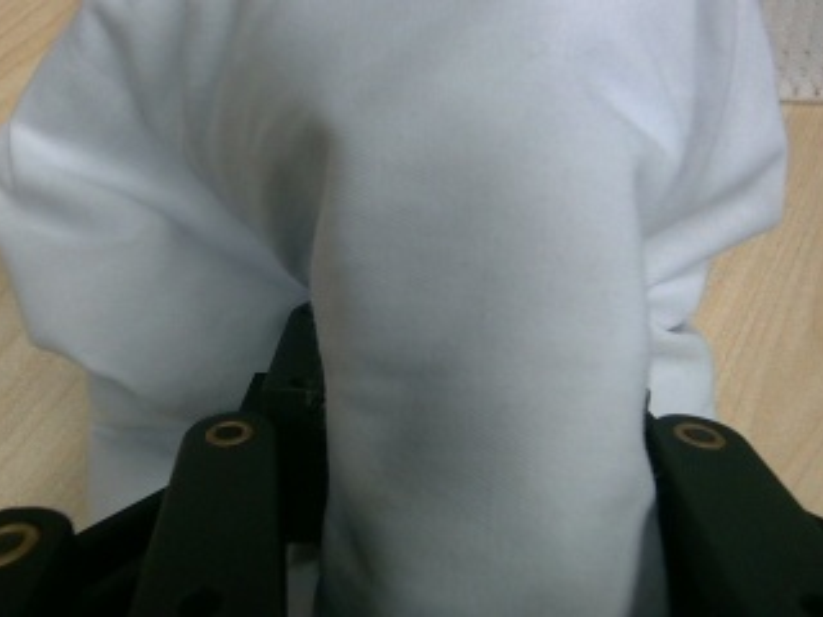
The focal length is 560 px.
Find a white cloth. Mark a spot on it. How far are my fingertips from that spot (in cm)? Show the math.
Where the fingertips would meet: at (431, 340), depth ~ 11.2 cm
White cloth: at (474, 170), depth ~ 6.0 cm
Ahead = object depth - fingertip depth = 6.0 - 11.2 = -5.2 cm
Right of the fingertips ~ 0.0 cm
Down from the fingertips ~ -2.1 cm
Distance = sqrt(ahead**2 + right**2 + down**2) = sqrt((-5.2)**2 + 0.0**2 + (-2.1)**2) = 5.6 cm
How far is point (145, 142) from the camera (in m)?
0.099
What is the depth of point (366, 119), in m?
0.065
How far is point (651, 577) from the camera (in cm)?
6.1
